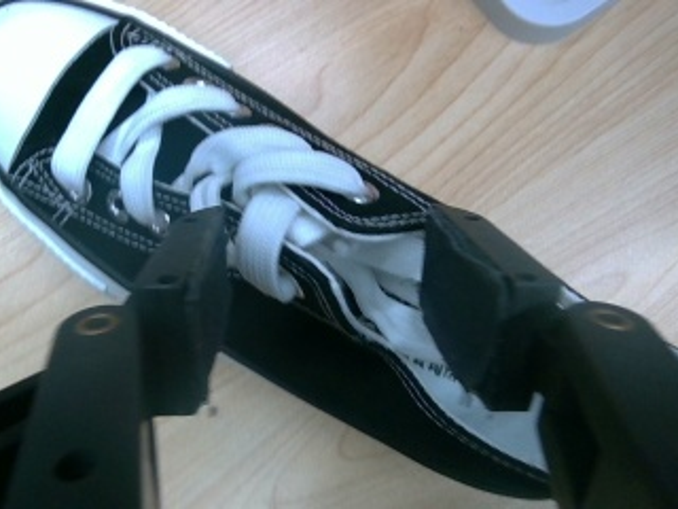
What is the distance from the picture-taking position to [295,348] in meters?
0.150

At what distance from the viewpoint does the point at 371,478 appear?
175 mm

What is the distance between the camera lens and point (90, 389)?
0.059 metres

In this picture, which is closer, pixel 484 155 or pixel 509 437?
pixel 509 437

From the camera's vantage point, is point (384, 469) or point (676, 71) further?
point (676, 71)

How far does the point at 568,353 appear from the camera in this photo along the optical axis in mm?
74

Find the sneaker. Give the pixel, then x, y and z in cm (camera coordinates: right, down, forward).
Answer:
(270, 200), at (-2.1, -1.6, 13.5)

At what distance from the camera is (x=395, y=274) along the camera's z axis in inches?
5.70

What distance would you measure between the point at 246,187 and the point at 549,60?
0.139 meters

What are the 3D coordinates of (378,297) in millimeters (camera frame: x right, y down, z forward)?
(12, 13, 143)

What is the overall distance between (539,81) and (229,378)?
17.2 centimetres

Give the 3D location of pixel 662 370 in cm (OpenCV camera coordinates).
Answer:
(4.4, 1.6, 6.7)

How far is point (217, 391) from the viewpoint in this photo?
0.575 ft

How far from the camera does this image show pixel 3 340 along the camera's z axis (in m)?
0.174

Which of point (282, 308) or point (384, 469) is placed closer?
point (282, 308)

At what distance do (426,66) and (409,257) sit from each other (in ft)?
0.307

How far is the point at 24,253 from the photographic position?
17.8 cm
